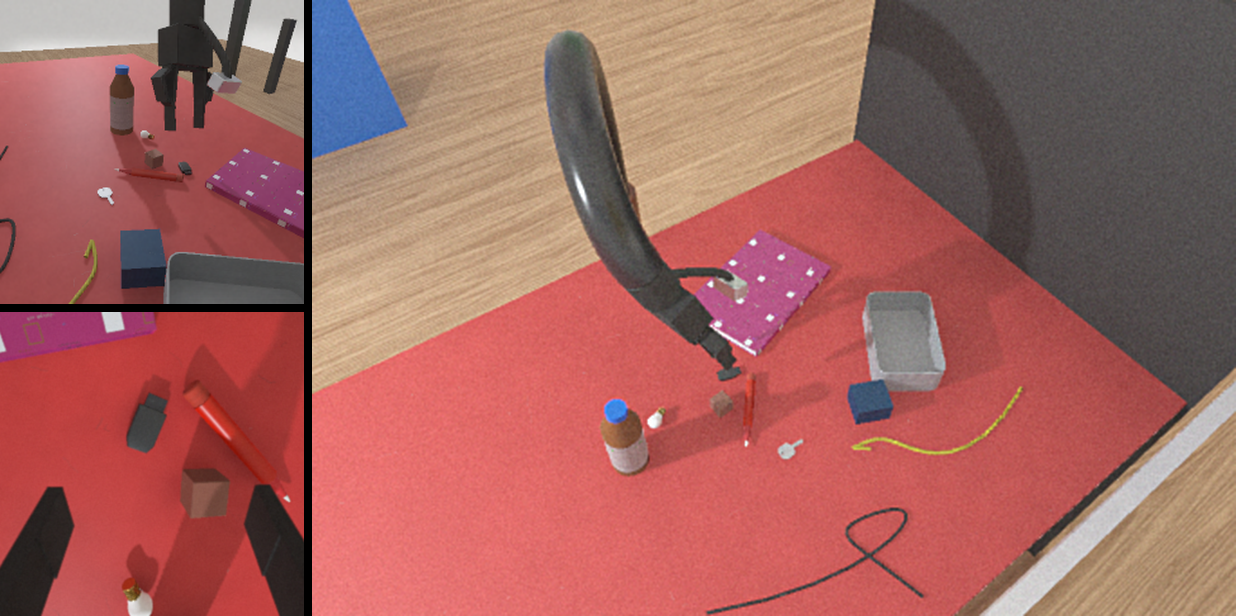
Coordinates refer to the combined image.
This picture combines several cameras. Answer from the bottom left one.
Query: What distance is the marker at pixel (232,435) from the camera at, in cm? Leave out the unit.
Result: 16.9
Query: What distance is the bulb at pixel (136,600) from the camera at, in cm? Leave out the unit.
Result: 19.8
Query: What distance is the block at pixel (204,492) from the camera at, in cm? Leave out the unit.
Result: 16.6
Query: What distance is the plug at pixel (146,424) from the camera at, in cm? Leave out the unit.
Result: 16.2
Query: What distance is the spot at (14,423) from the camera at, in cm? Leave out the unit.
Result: 15.6
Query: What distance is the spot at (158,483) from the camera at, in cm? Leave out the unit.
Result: 18.7
